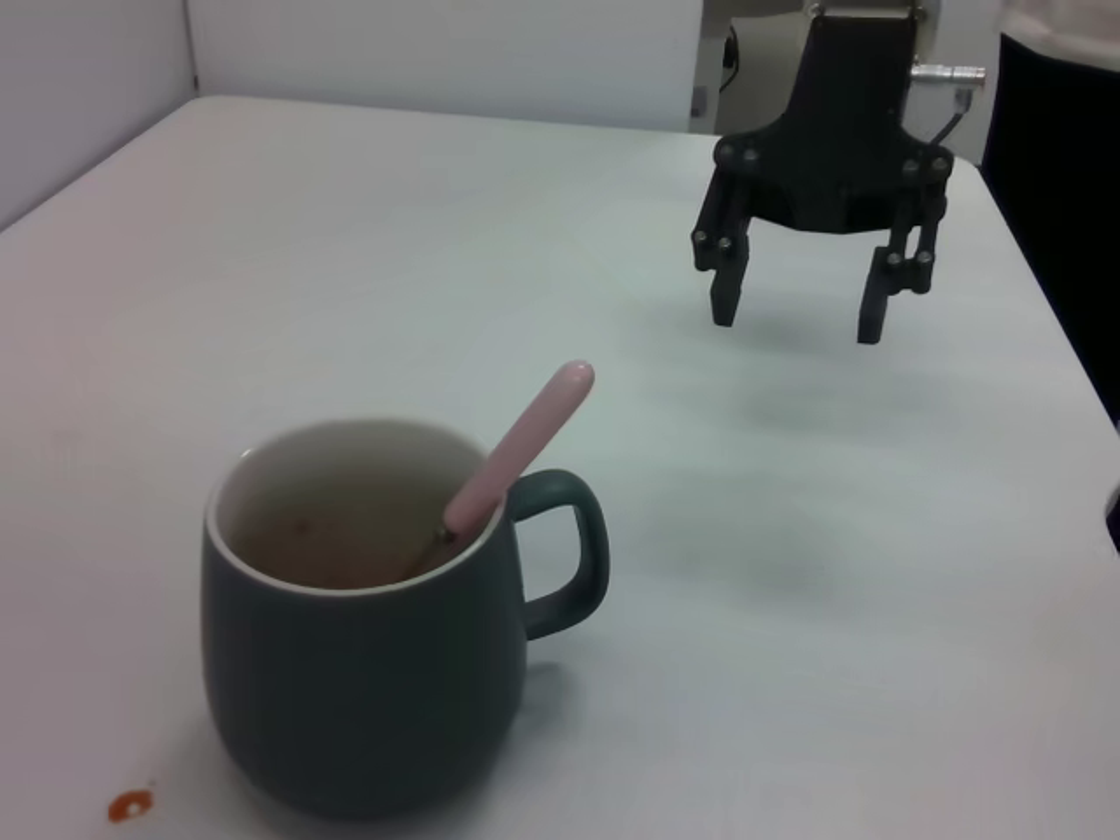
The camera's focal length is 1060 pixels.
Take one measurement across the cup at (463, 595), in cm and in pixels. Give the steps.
Actual size ≈ 12.0 cm
Edges: (202, 657), (607, 561)
Size in the image = √((607 - 202)² + (657 - 561)²) = 416 px
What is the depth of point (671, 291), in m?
0.581
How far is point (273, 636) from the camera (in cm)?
25.7
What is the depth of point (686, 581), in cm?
38.3
